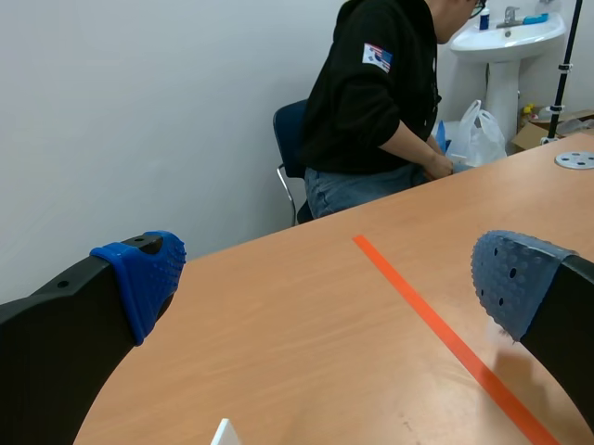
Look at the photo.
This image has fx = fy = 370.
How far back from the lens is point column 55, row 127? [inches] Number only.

30.0

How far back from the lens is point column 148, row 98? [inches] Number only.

33.5

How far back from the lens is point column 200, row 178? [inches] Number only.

39.5

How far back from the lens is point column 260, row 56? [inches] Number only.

38.7

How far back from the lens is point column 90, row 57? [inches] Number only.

29.9

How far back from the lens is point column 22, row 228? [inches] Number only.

30.8

